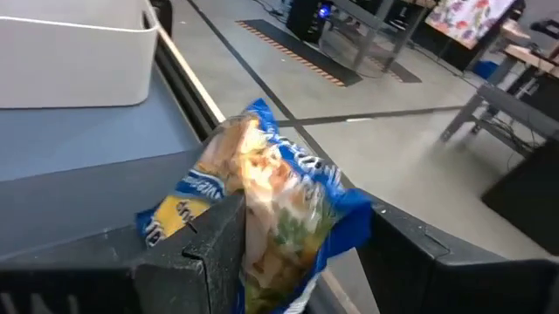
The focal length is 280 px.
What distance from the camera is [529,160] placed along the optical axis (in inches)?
67.18

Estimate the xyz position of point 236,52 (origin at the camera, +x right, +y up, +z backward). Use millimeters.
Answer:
(-361, 909, -2496)

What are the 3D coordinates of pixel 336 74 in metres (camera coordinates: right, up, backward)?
(0.571, 0.797, -2.770)

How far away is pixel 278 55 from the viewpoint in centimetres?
270.7

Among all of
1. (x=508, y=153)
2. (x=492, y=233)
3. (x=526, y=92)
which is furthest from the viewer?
(x=508, y=153)

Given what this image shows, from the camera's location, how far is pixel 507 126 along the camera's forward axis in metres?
2.366

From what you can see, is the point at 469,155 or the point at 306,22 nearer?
the point at 469,155

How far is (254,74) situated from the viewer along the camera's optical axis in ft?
7.491

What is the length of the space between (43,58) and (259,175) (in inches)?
8.82

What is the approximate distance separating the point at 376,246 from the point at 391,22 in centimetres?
344.4

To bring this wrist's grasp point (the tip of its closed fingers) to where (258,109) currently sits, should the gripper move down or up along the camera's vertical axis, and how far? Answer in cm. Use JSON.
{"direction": "up", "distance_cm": 4.2}

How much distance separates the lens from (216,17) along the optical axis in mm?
3008

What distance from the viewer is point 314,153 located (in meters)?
1.733

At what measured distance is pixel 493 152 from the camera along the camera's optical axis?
255.7 cm

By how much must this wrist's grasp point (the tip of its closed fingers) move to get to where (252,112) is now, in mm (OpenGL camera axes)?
(-23, 40, -31)

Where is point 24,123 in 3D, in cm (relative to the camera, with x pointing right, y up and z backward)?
(-21.1, 2.8, -23.6)

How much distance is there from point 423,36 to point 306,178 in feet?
15.378

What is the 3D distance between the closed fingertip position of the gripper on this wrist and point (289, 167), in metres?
0.016

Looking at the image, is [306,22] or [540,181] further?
[306,22]

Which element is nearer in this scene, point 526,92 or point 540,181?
point 540,181

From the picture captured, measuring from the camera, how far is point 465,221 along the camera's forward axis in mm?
1698

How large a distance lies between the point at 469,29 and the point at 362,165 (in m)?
3.217

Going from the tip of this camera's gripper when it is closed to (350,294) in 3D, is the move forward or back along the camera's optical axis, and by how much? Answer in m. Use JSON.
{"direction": "forward", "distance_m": 0.036}

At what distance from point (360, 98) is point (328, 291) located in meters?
2.552

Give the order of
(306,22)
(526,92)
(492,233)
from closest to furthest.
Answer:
1. (492,233)
2. (526,92)
3. (306,22)

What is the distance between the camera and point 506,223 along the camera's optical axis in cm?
180.4

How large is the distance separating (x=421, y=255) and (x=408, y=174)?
6.532 ft
